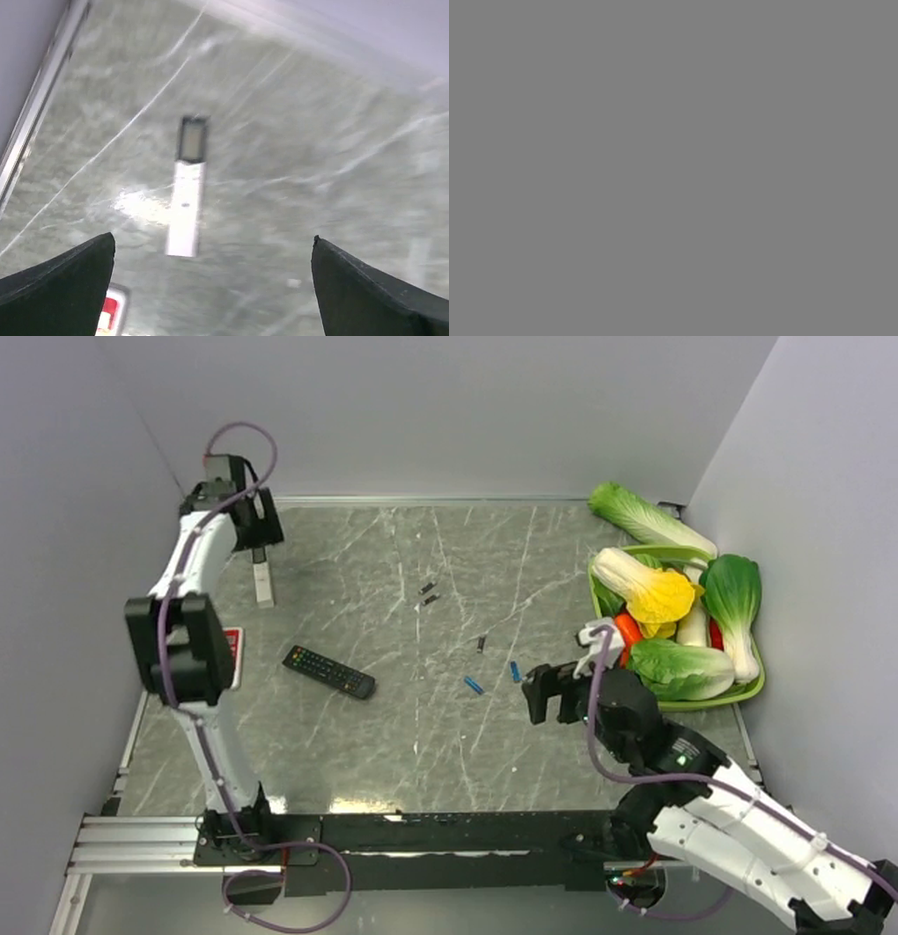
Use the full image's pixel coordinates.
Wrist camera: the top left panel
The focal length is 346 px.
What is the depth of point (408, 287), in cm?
9.3
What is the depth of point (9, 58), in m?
0.353
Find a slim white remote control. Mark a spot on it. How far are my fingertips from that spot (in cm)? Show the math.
Where the fingertips would meet: pixel (212, 244), depth: about 14.9 cm
Slim white remote control: pixel (187, 200), depth: about 36.5 cm
Forward = object depth - fingertip depth = 36.5 - 14.9 = 21.6 cm
Right of the fingertips: about -3.5 cm
Down from the fingertips: about -2.1 cm
Straight-line distance = sqrt(forward^2 + right^2 + down^2) = sqrt(21.6^2 + (-3.5)^2 + (-2.1)^2) = 22.0 cm
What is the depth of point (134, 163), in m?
0.386
